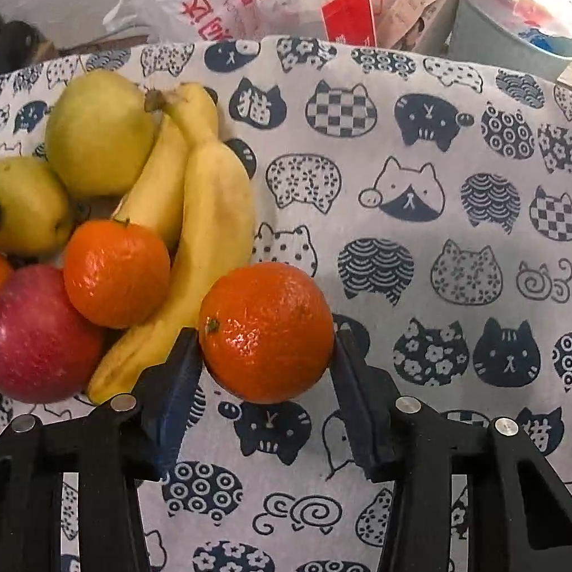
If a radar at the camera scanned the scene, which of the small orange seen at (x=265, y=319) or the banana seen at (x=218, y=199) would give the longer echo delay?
the banana
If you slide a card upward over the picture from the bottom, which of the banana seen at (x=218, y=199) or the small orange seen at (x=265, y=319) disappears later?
the banana
